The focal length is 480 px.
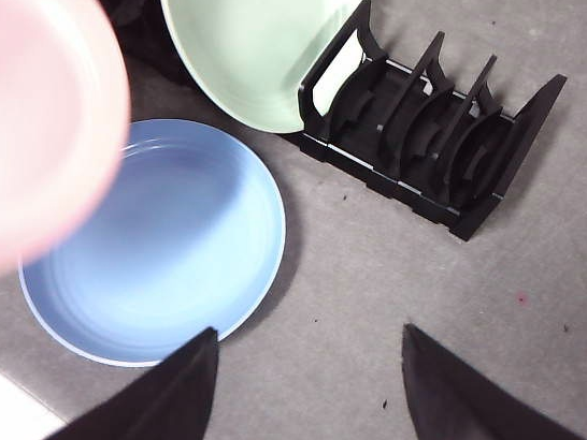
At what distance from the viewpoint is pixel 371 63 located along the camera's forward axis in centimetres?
42.0

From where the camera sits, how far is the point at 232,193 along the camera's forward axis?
15.86 inches

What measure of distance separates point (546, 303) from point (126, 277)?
322 mm

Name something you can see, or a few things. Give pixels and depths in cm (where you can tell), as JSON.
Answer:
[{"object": "green plate", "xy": [257, 40], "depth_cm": 39.1}, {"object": "rack", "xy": [433, 143]}, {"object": "blue plate", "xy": [160, 249], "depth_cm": 38.7}, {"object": "pink plate", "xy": [25, 120], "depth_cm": 28.4}]

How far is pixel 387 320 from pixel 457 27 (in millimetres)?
298

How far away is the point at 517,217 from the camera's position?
39.3 cm

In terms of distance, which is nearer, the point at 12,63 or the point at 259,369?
the point at 12,63

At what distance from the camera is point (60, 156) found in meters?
0.29

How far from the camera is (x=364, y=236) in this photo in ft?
1.28

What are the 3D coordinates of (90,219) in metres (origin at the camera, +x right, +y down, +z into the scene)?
(-0.164, 0.000, 0.399)

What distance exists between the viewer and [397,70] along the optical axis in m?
0.43

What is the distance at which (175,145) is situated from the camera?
416 millimetres

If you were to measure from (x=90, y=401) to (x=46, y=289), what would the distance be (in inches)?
3.47

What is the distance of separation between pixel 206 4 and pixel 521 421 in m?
0.35

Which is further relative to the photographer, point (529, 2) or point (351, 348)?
point (529, 2)

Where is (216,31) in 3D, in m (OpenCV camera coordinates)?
(-0.057, -0.139, 0.363)

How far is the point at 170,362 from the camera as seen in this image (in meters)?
0.10

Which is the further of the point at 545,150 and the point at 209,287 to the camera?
the point at 545,150
